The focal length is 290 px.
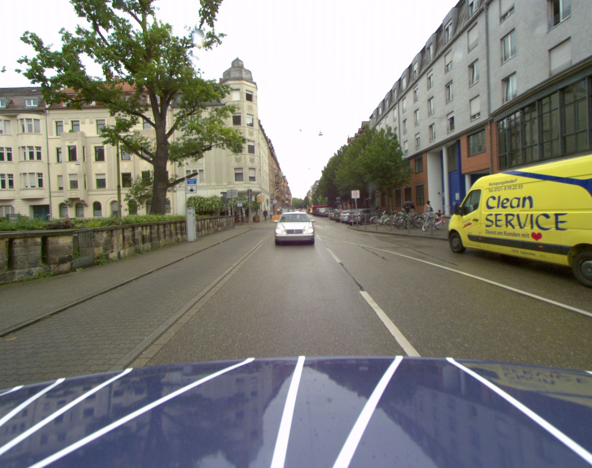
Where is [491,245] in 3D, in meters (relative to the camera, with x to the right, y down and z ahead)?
(5.23, 0.30, 7.57)

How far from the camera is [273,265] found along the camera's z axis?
28.8 feet

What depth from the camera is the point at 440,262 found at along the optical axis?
8493mm

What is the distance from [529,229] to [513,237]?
1.62 feet

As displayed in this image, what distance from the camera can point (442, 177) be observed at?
100 ft

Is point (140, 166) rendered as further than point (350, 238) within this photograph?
Yes

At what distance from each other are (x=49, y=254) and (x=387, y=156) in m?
29.6

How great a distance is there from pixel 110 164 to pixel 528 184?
145ft

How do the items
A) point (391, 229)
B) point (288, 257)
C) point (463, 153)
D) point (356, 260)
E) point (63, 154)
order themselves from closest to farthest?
point (356, 260) → point (288, 257) → point (391, 229) → point (463, 153) → point (63, 154)

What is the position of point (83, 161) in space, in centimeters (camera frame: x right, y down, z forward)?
(-2742, -948, 3747)

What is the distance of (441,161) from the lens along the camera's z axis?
3043cm

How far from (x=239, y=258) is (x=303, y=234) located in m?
3.72

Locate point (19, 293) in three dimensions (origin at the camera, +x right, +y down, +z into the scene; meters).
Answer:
(-5.76, 1.23, 6.29)

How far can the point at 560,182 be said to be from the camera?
5.54 metres

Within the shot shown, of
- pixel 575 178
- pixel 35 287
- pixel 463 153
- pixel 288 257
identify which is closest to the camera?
pixel 575 178

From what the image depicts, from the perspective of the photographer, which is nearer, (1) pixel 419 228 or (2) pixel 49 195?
(1) pixel 419 228

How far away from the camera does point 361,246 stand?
12668mm

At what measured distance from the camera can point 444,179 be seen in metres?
29.6

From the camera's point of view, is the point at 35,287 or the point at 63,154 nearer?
the point at 35,287

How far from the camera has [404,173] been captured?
30954mm

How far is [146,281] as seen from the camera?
7231mm

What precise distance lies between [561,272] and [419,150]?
29879mm

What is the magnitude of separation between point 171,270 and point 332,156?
54242mm
